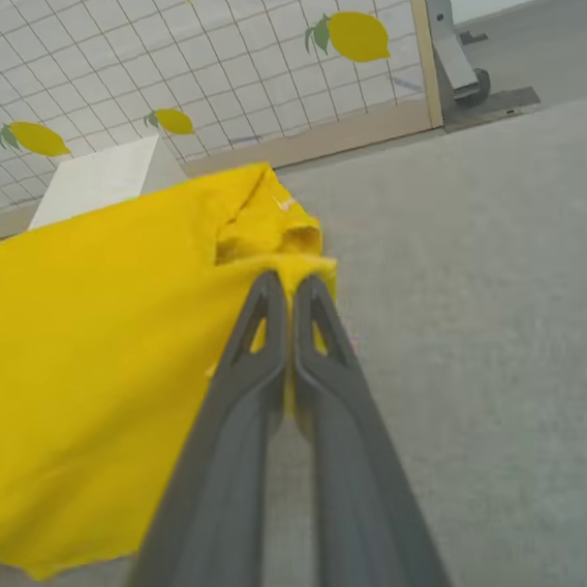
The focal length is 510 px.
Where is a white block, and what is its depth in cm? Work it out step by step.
Pixel: (105, 174)
Endpoints: (44, 195), (176, 155)
Size in the image = √((176 - 44)² + (195 - 155)²) = 138 px
Real size ≈ 24.6 cm
Distance from the camera = focal length × real size / size in the image = 510 × 24.6 / 138 = 90.9 cm
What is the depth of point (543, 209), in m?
0.256
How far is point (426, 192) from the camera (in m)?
0.291
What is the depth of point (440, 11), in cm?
87.2
